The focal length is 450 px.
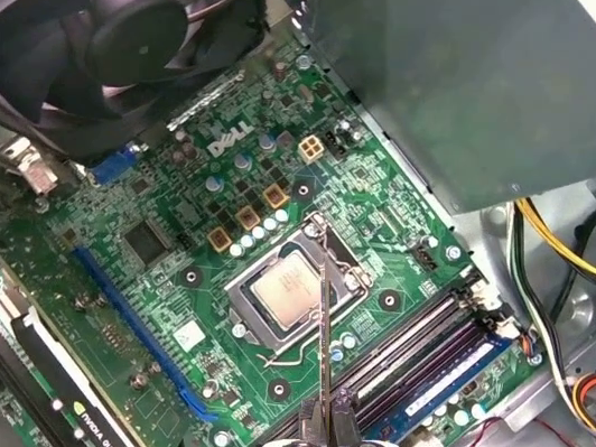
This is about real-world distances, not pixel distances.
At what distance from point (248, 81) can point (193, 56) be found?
0.061m

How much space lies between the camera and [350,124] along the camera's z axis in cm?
23.7

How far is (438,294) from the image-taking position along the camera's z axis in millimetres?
237

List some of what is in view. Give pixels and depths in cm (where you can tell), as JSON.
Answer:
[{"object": "black fan", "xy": [156, 16], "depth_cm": 13.6}, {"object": "processor socket", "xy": [287, 289], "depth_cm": 22.9}, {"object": "power supply box", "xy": [480, 71], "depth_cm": 15.2}, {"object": "ram", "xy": [325, 328]}, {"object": "graphics card", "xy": [78, 390], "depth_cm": 15.8}]

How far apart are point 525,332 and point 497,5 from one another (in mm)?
171

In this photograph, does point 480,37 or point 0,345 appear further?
point 0,345

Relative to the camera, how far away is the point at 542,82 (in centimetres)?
13.0

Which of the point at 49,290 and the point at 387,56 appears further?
the point at 387,56

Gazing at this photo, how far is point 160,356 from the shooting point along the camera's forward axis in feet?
0.716

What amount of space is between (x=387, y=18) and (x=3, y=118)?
0.140m

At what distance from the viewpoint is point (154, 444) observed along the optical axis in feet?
0.529

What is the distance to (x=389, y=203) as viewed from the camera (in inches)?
9.54

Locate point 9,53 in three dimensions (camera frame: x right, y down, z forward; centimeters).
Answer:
(-7.9, -4.7, 12.3)

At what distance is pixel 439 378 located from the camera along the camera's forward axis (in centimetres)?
22.0

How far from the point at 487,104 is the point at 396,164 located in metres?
0.087

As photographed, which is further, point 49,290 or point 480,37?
point 49,290

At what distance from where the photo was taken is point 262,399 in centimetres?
22.9

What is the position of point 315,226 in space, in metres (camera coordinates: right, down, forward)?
(0.009, 0.002, 0.237)
